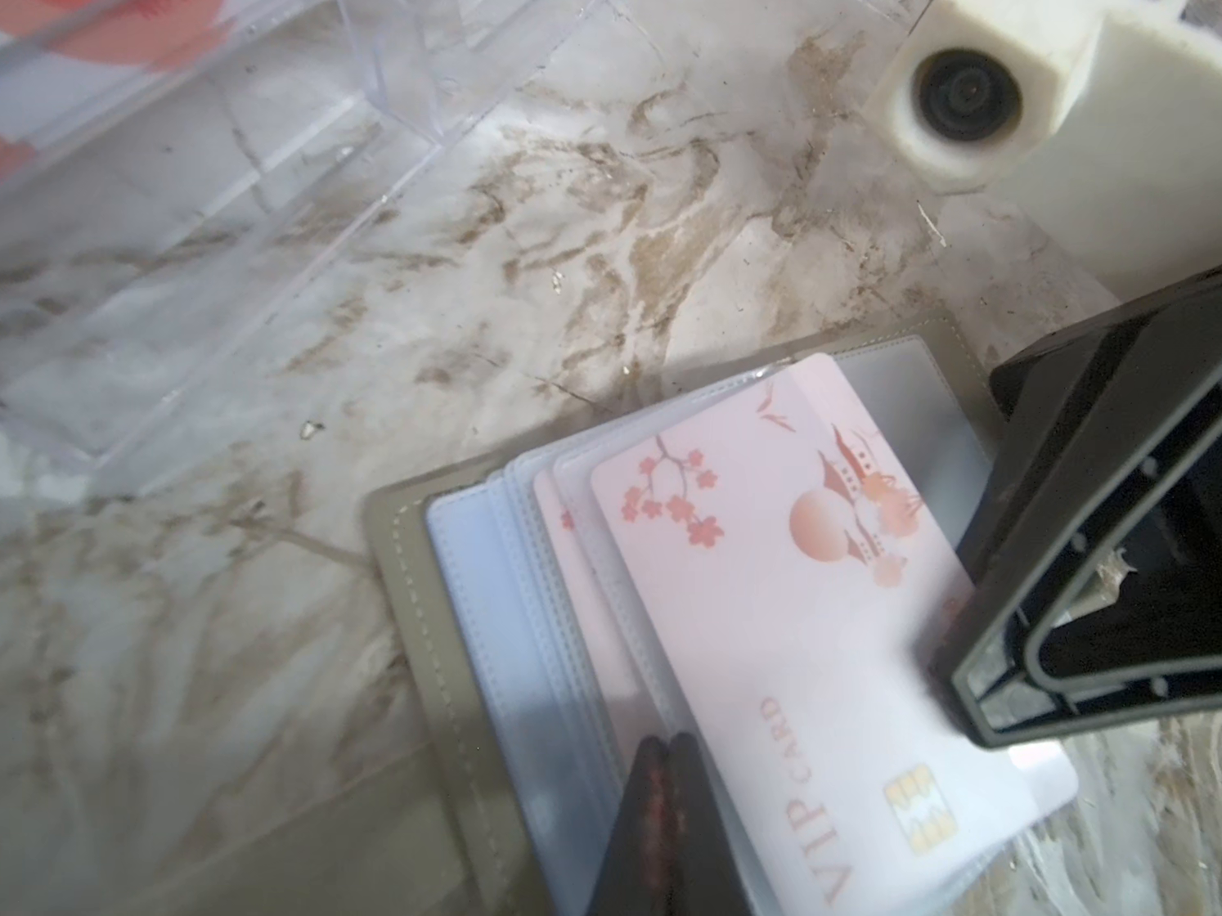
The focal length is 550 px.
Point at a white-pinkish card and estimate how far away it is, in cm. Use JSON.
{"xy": [793, 568], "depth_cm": 9.8}
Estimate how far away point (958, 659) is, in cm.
8.9
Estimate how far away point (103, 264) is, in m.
0.103
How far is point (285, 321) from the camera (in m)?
0.111
